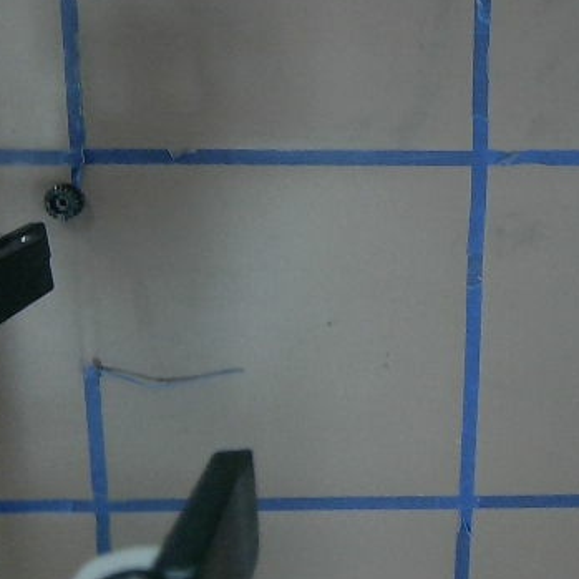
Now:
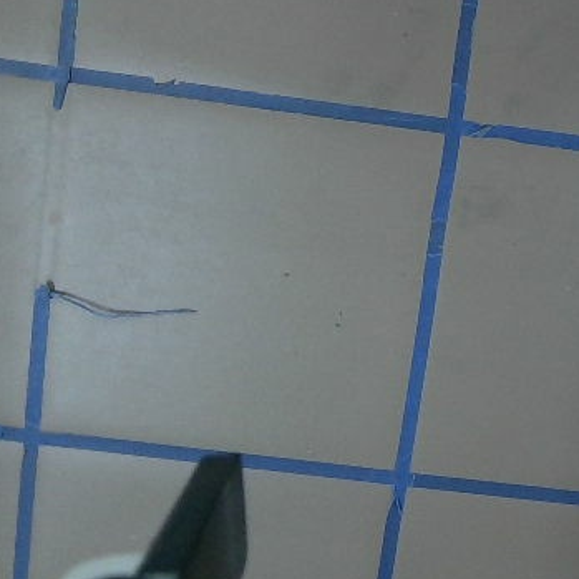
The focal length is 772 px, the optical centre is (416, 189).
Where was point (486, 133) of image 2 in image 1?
[514, 160]
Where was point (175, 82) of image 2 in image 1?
[191, 150]
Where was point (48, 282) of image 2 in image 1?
[95, 360]
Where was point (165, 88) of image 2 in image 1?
[182, 158]
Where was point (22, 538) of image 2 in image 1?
out of view
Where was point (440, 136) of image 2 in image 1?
[467, 169]
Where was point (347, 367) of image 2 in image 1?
[400, 405]
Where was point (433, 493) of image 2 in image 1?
[499, 512]
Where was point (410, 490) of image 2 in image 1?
[476, 512]
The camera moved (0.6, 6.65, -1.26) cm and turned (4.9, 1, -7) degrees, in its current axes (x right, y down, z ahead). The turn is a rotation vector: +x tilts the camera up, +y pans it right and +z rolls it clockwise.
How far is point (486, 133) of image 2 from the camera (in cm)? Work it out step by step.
Match in image 1: (514, 160)
Lens distortion: small
Without the rotation = (514, 160) rotated by (-4.9, -1, 7) degrees = (499, 237)
Shift in y = 237 - 133 = 104 px
Pixels from centre = 237 - 189 = 48 px
Depth = (focal length * move down - pixels from centre * move ahead) / shift = (772 * 6.65 - 48 * (-1.26)) / 104 = (5133.8 - (-60.48)) / 104 = 5194.28 / 104 = 49.9 cm
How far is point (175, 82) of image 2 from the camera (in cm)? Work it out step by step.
Match in image 1: (191, 150)
Lens distortion: small
Without the rotation = (191, 150) rotated by (-4.9, -1, 7) degrees = (179, 188)
Shift in y = 188 - 82 = 106 px
Pixels from centre = 188 - 189 = -1 px
Depth = (focal length * move down - pixels from centre * move ahead) / shift = (772 * 6.65 - (-1) * (-1.26)) / 106 = (5133.8 - 1.26) / 106 = 5132.54 / 106 = 48.4 cm
